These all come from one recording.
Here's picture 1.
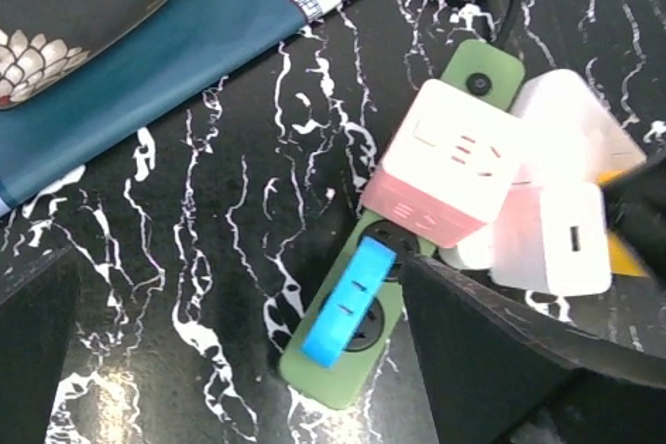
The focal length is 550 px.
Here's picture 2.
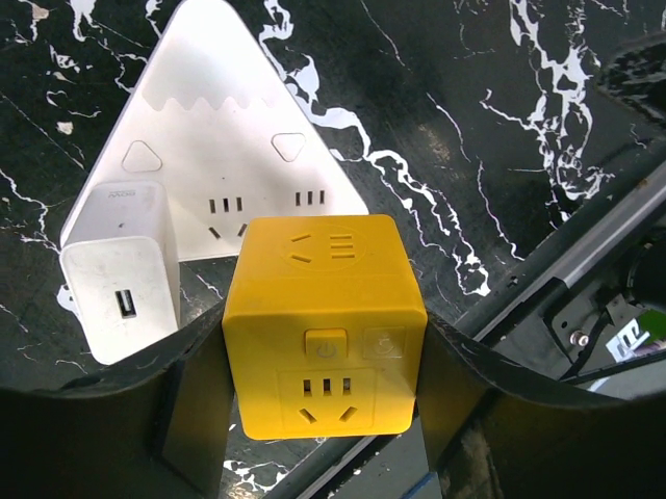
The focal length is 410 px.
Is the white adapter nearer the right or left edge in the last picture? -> left
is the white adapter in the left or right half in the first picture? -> right
